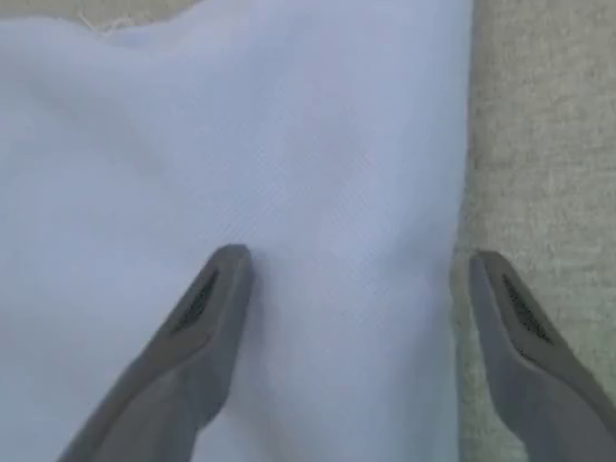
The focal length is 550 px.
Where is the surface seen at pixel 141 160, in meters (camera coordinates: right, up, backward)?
(-0.043, 0.018, -0.147)

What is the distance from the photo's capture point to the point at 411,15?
11.0cm

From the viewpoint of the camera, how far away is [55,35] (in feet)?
0.55

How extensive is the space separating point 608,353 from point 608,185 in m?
0.03

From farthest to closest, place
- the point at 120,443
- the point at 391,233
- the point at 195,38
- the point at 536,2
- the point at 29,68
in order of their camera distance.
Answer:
the point at 29,68 > the point at 195,38 > the point at 536,2 > the point at 391,233 > the point at 120,443

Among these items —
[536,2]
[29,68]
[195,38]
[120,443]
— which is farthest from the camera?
[29,68]

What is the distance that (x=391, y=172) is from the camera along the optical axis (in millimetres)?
103

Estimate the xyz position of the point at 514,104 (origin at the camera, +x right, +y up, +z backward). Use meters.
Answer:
(0.046, 0.028, -0.120)

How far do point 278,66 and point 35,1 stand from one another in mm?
175

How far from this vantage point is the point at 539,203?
0.11 meters

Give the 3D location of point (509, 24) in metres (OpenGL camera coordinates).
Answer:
(0.047, 0.048, -0.124)

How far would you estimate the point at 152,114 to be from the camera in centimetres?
14.5

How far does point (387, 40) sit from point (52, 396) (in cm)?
12.3

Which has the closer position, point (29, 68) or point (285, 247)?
point (285, 247)

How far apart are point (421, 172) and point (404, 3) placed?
3.6 centimetres

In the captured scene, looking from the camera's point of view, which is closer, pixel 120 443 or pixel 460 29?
pixel 120 443

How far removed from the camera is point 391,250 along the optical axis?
0.10m

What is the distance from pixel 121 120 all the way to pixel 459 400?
0.11 meters

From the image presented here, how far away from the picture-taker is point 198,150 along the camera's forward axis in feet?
0.44

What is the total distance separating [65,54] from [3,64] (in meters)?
0.03

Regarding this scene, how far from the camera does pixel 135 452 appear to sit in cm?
6.9

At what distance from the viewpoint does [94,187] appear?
0.508 feet

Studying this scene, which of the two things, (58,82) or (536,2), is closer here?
(536,2)
